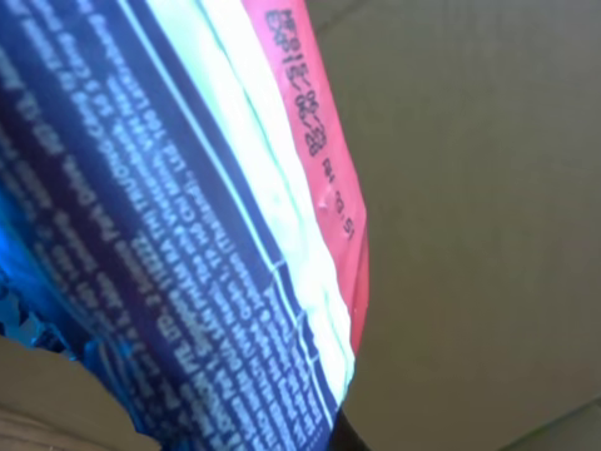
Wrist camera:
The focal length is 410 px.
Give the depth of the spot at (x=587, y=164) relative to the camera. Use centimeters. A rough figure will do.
34
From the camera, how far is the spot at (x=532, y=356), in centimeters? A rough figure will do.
48
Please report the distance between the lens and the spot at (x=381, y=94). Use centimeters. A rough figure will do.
24
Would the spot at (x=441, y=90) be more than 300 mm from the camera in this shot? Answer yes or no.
No
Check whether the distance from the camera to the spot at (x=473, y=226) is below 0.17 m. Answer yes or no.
No
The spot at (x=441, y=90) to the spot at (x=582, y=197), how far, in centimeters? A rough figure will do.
20
